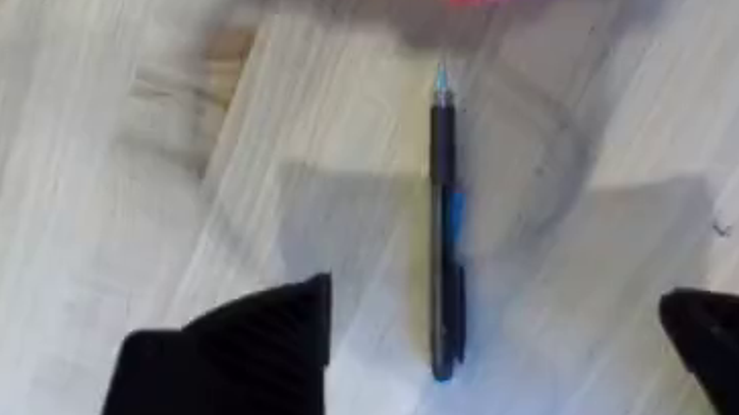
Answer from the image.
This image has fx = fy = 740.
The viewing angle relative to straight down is 12°.
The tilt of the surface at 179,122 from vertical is 90°.
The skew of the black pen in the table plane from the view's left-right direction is 89°.
